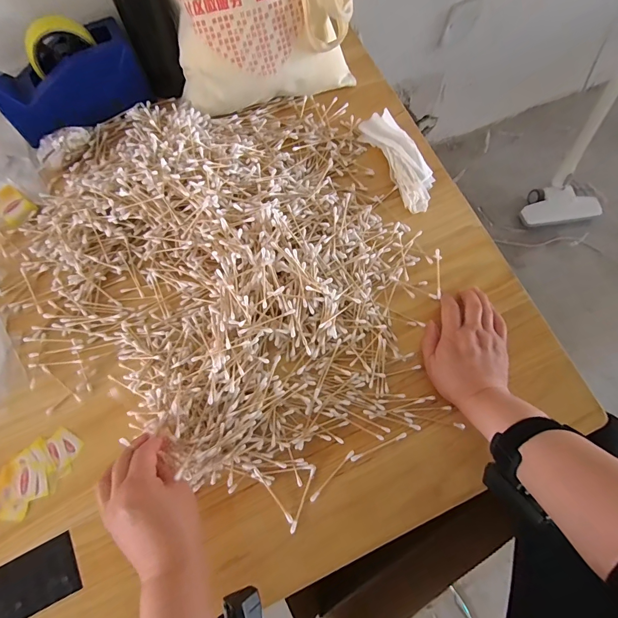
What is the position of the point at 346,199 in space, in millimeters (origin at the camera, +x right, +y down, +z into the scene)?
(54, -157, 503)

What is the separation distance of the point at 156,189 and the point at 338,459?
0.410m

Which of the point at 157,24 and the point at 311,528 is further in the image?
the point at 157,24

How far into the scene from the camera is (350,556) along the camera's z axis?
1.352 ft

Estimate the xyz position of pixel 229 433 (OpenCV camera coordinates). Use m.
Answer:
(-0.090, 0.142, 0.396)

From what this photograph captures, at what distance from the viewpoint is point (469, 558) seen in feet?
1.659

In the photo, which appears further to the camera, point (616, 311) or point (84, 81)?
point (616, 311)

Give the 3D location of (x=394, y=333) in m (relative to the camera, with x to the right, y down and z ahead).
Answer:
(0.114, 0.032, 0.469)

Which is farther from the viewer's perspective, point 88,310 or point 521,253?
point 521,253

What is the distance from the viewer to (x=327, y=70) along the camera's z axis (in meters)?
0.545

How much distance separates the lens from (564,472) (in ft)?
0.968

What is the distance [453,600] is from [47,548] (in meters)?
0.841

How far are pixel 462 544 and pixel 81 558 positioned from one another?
0.502m

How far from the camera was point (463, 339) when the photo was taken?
425 millimetres

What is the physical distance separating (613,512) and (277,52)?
2.062 feet

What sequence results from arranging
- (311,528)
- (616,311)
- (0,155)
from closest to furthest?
(311,528) → (0,155) → (616,311)

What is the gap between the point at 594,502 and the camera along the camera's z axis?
0.885 feet

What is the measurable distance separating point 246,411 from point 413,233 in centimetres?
34.3

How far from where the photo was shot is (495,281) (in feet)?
1.641

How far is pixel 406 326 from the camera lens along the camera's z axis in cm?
47.4

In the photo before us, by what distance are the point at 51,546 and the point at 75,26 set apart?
654mm

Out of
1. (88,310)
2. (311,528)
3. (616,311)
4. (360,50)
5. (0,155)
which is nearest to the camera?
(311,528)

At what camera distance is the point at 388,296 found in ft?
1.578
